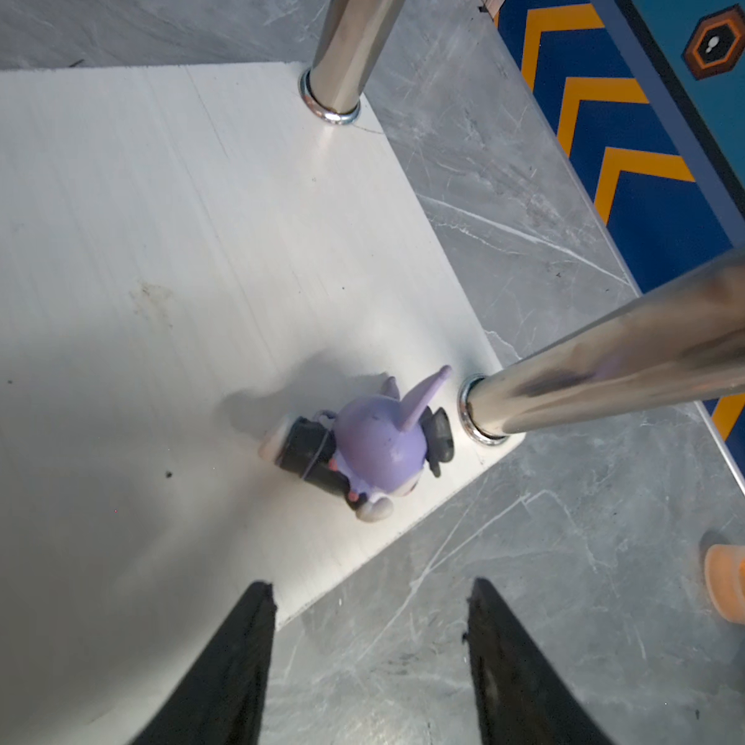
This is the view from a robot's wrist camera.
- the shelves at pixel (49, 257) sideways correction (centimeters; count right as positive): -10.4
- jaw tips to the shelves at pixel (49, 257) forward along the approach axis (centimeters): 7.2
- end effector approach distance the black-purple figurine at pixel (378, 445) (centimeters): 4.0
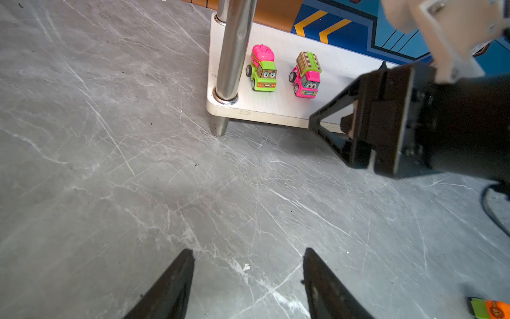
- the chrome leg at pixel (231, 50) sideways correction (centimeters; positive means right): -1.6
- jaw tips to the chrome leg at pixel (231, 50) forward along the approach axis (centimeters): 12.2
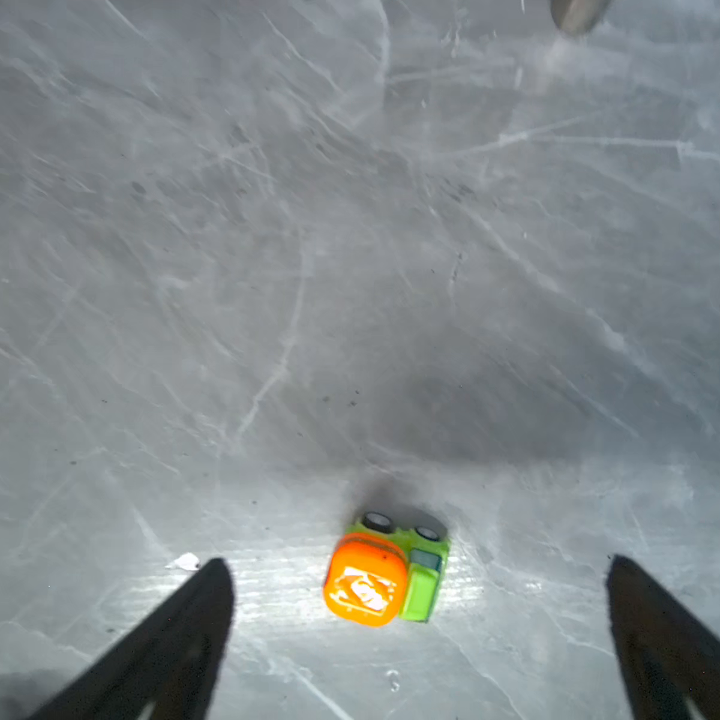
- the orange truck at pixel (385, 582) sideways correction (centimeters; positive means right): -1.3
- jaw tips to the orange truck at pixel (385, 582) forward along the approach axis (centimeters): 3.4
